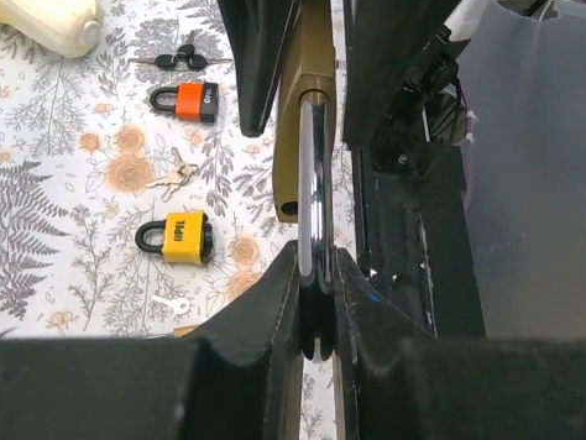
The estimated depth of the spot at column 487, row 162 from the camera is 58.7cm.
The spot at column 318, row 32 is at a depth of 13.5cm.
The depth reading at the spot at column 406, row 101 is 55.0cm.
